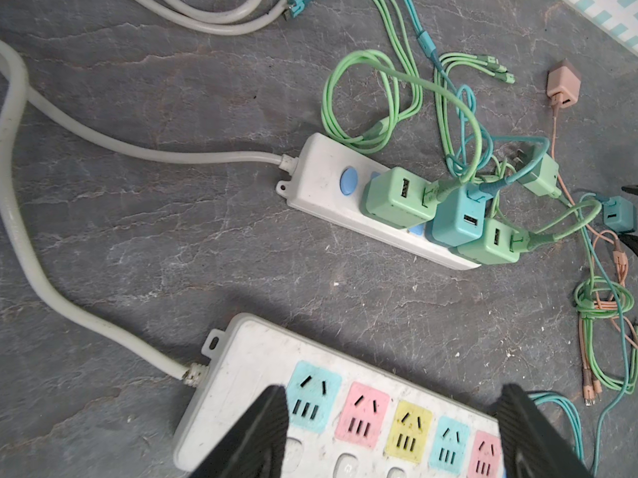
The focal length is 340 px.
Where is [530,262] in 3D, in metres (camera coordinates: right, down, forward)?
(0.248, 0.026, 0.356)

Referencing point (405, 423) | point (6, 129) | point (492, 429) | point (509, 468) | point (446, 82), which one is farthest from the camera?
point (446, 82)

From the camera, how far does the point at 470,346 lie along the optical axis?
12.39 inches

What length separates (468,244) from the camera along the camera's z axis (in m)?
0.254

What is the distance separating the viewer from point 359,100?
300mm

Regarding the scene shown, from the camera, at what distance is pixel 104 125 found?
9.33 inches

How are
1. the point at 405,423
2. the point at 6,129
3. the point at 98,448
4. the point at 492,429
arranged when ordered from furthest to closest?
1. the point at 492,429
2. the point at 405,423
3. the point at 98,448
4. the point at 6,129

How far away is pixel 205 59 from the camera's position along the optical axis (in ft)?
0.849

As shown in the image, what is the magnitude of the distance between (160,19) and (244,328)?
20.5 centimetres

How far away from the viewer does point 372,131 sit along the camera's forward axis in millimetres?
289

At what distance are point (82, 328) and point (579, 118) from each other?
592 millimetres

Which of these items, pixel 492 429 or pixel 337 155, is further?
pixel 492 429

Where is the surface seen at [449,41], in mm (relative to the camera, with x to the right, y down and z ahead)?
(147, -209, 345)

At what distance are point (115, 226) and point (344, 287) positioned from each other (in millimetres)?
154

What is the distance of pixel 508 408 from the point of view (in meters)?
0.083

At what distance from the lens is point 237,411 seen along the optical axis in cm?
21.7

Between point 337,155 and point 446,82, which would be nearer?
point 337,155

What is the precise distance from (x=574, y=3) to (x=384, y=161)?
537mm

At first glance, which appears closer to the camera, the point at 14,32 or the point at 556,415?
the point at 14,32

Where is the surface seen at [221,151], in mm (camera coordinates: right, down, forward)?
(-66, -60, 257)

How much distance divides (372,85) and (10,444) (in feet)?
1.043

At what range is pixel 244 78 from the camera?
26.7cm

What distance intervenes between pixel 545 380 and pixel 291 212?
33.0 cm
